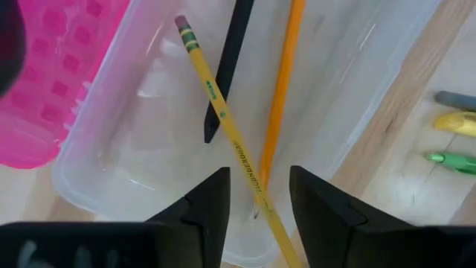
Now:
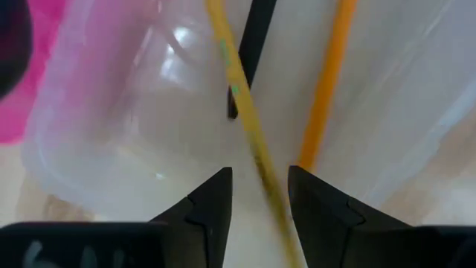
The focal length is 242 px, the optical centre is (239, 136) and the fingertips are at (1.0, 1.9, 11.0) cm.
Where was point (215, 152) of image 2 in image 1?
[193, 168]
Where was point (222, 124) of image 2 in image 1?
[199, 146]
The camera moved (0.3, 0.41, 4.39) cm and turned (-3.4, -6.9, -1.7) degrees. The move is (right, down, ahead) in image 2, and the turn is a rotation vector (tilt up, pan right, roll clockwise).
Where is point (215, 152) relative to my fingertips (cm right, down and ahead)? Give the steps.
Match in image 1: (193, 168)
Lens distortion: small
With the camera's turn undone = (193, 168) rotated by (3.4, 6.9, 1.7) degrees = (222, 152)
Parallax in x = 222 - 215 = 7 px, too small to triangulate
Depth ~ 12.1 cm
Right of the camera = (x - centre x) * depth / focal length = (215 - 239) * 12.1 / 242 = -1.2 cm
Down from the camera = (y - centre y) * depth / focal length = (152 - 136) * 12.1 / 242 = 0.8 cm
Offset = (right, down, depth) - fingertips = (-1.2, 0.8, 12.1) - (1.0, 1.9, 11.0) = (-2.2, -1.1, 1.1) cm
Between the fingers? maybe
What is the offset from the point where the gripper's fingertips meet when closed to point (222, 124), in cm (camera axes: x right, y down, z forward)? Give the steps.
Match in image 1: (199, 146)
Lens distortion: small
With the camera's turn undone = (199, 146) rotated by (3.4, 6.9, 1.7) degrees = (228, 131)
Parallax in y = 131 - 124 = 7 px, too small to triangulate
Depth ~ 11.6 cm
Right of the camera = (x - centre x) * depth / focal length = (222 - 239) * 11.6 / 242 = -0.8 cm
Down from the camera = (y - centre y) * depth / focal length = (124 - 136) * 11.6 / 242 = -0.6 cm
Offset = (right, down, depth) - fingertips = (-0.8, -0.6, 11.6) - (1.0, 1.9, 11.0) = (-1.8, -2.5, 0.6) cm
Between the fingers? no
